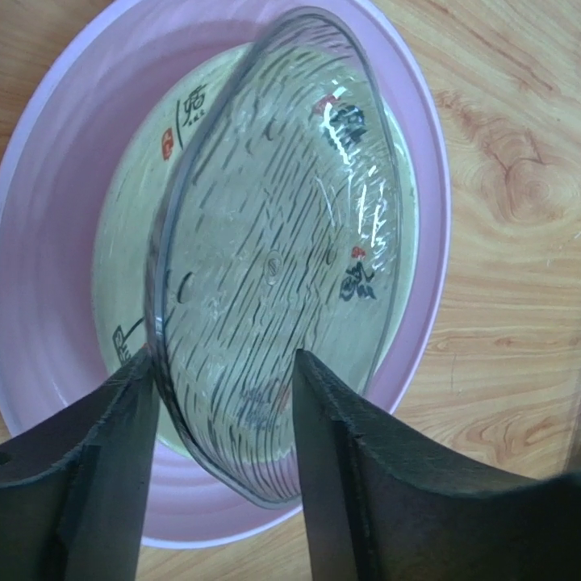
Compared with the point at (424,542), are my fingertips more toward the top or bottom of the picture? top
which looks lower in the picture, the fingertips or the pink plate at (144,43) the fingertips
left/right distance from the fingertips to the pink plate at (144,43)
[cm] left: 2
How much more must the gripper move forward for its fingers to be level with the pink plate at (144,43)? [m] 0.07
